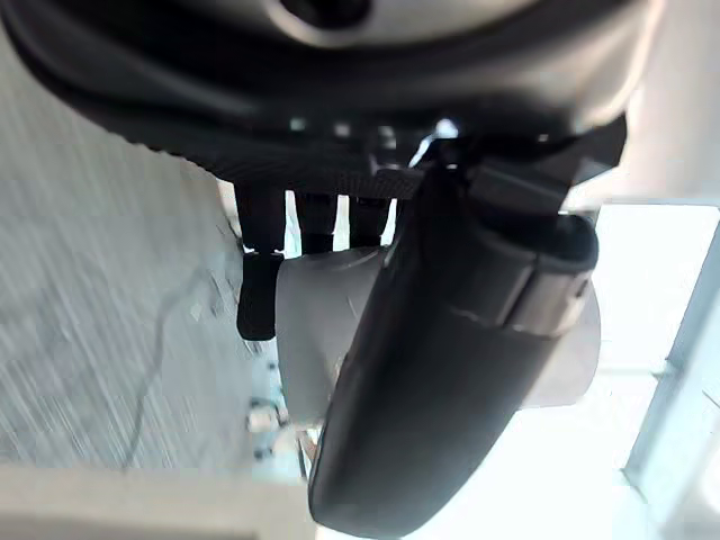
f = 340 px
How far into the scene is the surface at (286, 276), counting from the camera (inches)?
about 4.3 in

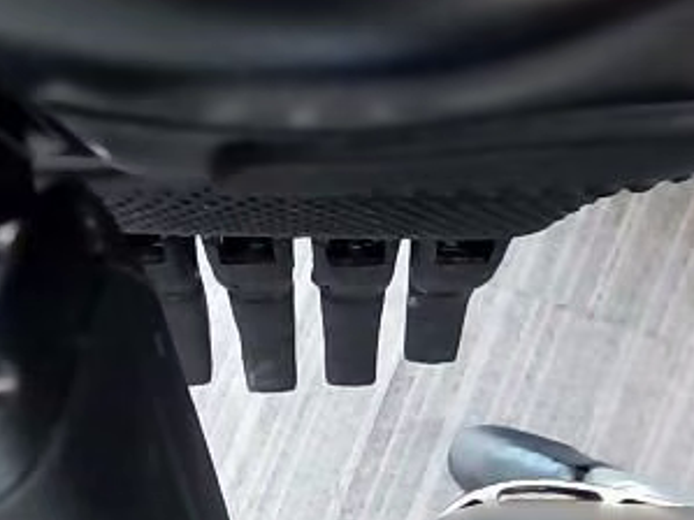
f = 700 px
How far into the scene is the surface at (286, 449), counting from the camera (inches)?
about 25.6 in

